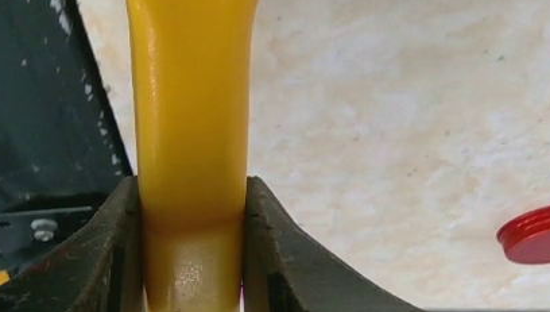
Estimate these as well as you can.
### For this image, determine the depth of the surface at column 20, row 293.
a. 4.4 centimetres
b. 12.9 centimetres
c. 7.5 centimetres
c. 7.5 centimetres

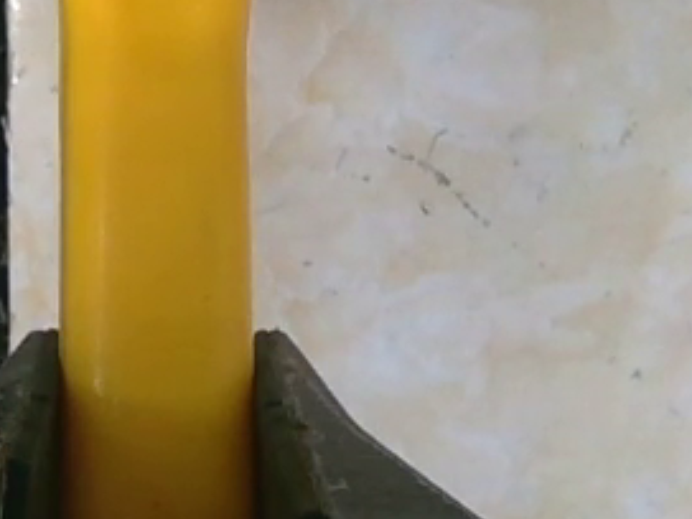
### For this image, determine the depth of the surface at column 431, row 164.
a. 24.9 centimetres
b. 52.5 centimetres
a. 24.9 centimetres

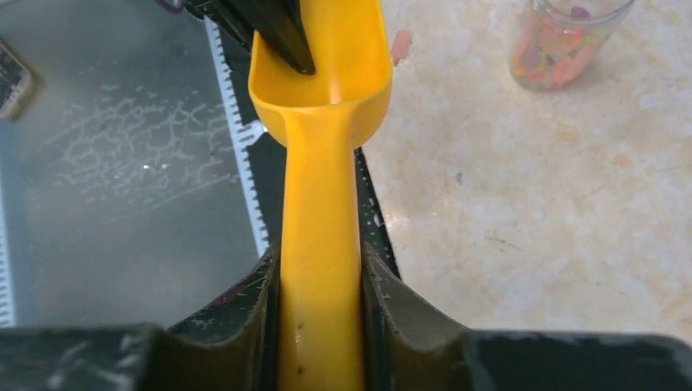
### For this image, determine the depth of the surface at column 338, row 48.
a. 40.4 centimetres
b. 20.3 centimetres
b. 20.3 centimetres

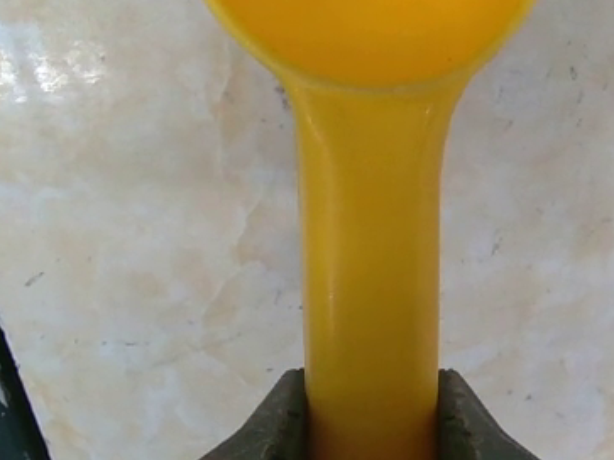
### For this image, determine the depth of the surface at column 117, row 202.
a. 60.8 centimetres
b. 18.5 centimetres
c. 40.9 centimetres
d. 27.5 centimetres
b. 18.5 centimetres

